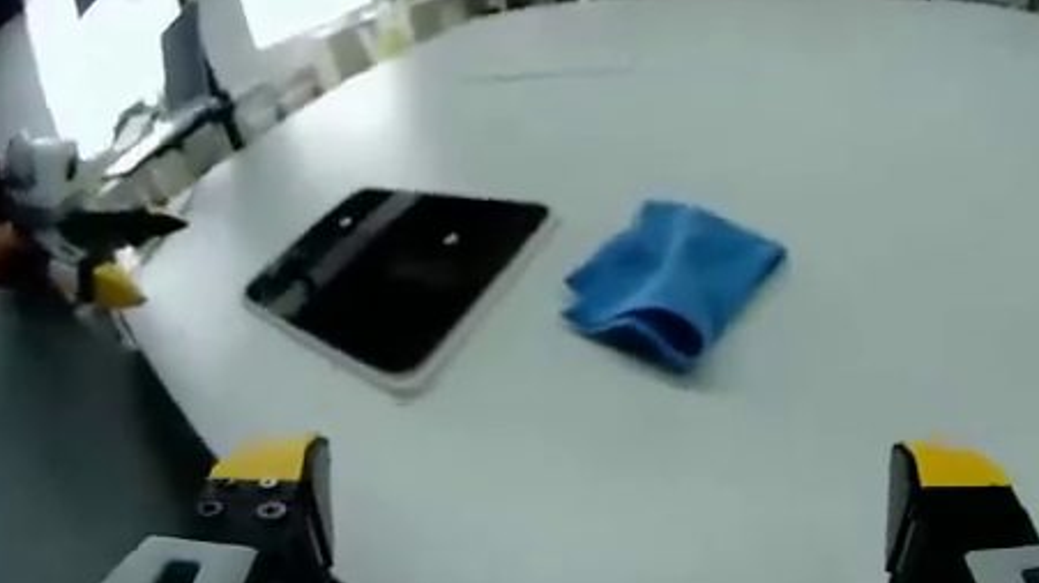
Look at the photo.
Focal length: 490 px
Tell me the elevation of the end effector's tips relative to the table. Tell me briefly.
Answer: To bring its tips level with the table, the hand must descend 5.7 centimetres.
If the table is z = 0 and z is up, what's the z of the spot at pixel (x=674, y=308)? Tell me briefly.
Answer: Measured up from the table, the spot at pixel (x=674, y=308) is at 3.2 centimetres.
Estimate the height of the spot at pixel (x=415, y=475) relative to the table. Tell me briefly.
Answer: Measured up from the table, the spot at pixel (x=415, y=475) is at 0.0 centimetres.
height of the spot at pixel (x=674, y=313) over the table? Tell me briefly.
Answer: Relative to the table, the height of the spot at pixel (x=674, y=313) is 2.7 centimetres.
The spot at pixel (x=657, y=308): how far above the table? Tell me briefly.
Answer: Measured up from the table, the spot at pixel (x=657, y=308) is at 2.9 centimetres.
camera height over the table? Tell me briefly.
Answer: The lens's height over the table is 17.6 centimetres.
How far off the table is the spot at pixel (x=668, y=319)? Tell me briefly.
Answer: The spot at pixel (x=668, y=319) is 2.4 centimetres above the table.
